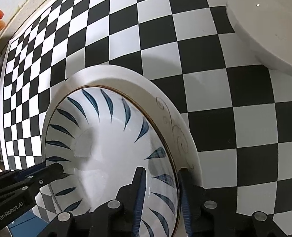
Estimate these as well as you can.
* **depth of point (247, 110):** 5.1 inches
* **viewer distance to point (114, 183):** 6.0 inches
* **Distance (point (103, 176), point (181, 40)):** 6.3 inches
